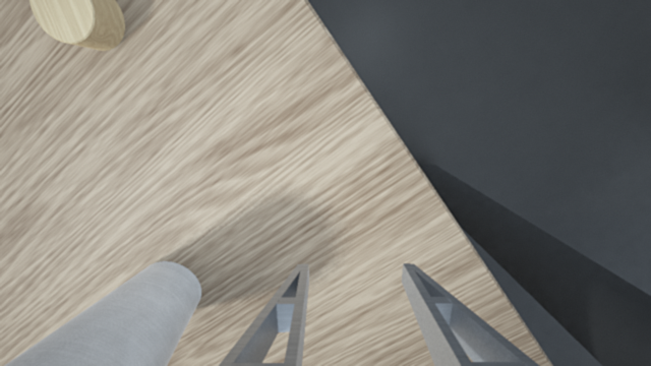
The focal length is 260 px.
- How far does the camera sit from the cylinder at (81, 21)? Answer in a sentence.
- As far as I can tell, the cylinder at (81, 21) is 141 mm from the camera.
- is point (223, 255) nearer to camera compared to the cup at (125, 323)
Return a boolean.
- false
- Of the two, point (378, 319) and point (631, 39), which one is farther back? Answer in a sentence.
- Between point (378, 319) and point (631, 39), the greater distance from the camera belongs to point (631, 39).
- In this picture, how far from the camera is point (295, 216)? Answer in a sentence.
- Along the camera's viewing axis, point (295, 216) is 196 mm out.
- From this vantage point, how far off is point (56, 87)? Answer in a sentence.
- In camera coordinates, point (56, 87) has a depth of 174 mm.
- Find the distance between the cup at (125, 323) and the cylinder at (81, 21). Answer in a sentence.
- A string stretched from the cup at (125, 323) to the cylinder at (81, 21) would measure 169 mm.
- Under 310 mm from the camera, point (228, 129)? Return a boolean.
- true
